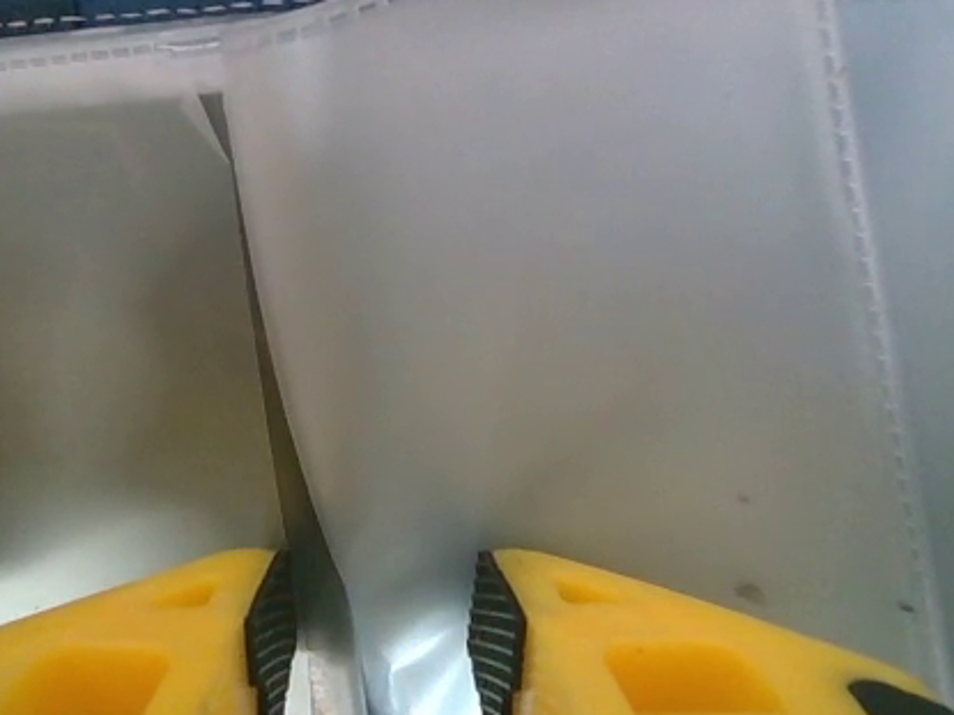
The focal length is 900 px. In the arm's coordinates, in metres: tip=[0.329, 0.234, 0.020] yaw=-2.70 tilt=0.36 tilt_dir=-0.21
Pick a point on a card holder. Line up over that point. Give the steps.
Card holder: pixel (550, 171)
Going straight down, the gripper lands at: (389, 580)
Gap right in the image ≈ 0.015 m
Gap up in the image ≈ 0.044 m
Image right, in the arm's axes = (cos(yaw), sin(yaw)) = (cos(-2.70), sin(-2.70)) = (-0.904, -0.427)
Image up, in the arm's axes = (-sin(yaw), cos(yaw)) = (0.427, -0.904)
Move = gap right × image right + gap up × image up = 0.015 × (-0.904, -0.427) + 0.044 × (0.427, -0.904) = (0.005, -0.046) m
New position = tip + move = (0.329, 0.234) + (0.005, -0.046) = (0.334, 0.188) m
Distance to move = √(0.005² + (-0.046)²) = 0.046 m
Already lined up (within 0.02 m)? 0.046 ≥ 0.02, so no
